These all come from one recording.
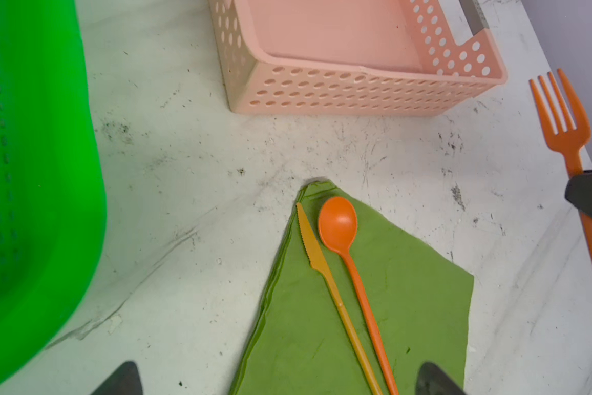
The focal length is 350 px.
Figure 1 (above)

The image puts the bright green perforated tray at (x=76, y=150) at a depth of 147 millimeters.
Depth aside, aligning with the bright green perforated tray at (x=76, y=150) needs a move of 86 millimeters to the left and 35 millimeters up.
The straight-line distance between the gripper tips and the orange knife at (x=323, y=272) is 194 millimeters.
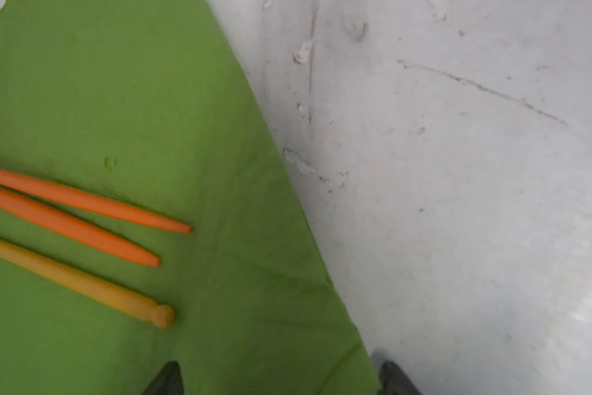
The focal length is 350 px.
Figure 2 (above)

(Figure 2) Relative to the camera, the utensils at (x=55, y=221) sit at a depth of 140 millimeters.
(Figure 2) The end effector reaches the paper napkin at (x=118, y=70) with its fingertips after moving 63 millimeters to the left, 65 millimeters up and 81 millimeters forward.
